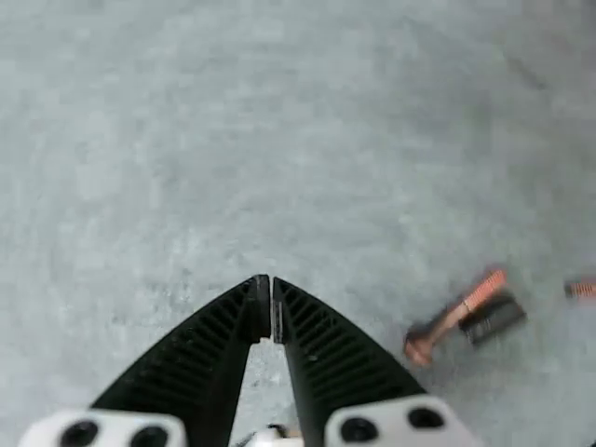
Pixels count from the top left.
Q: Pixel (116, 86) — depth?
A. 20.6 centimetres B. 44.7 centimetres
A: A
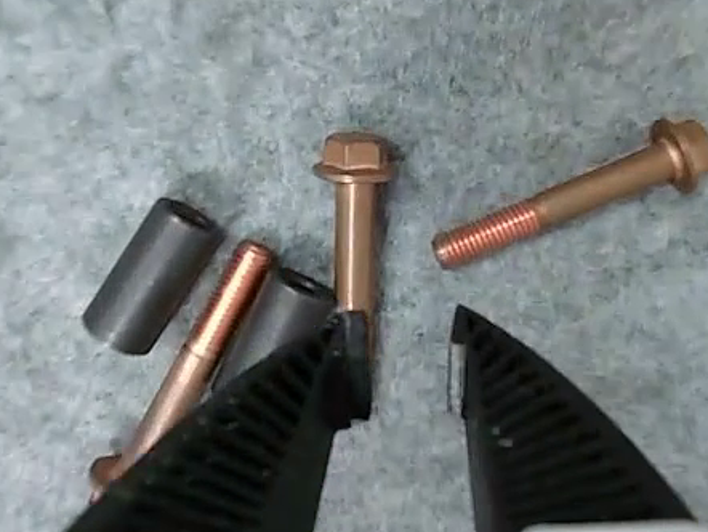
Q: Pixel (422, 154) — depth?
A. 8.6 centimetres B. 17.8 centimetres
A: B
